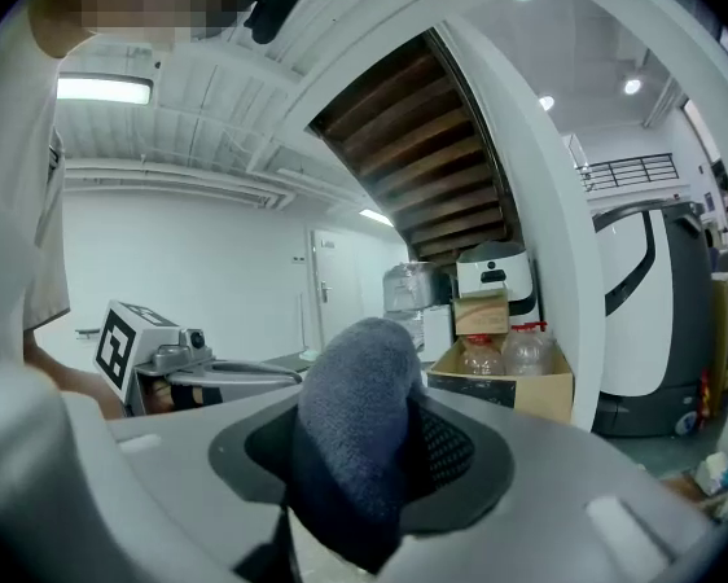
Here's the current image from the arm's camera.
What's the camera-distance offset of the spot at [409, 189] beyond the spot at [457, 337], in feet?
I'd say 3 feet.
As seen in the photo, which lies farther from the camera: the spot at [535, 399] or the spot at [215, 386]?
The spot at [535, 399] sits farther back.
What depth does the camera see the spot at [193, 308] at, in feet?
Maybe 6 feet.
Now find how far the spot at [215, 386] is from the spot at [456, 224]. Report lengths in feet.
About 8 feet, straight-line.
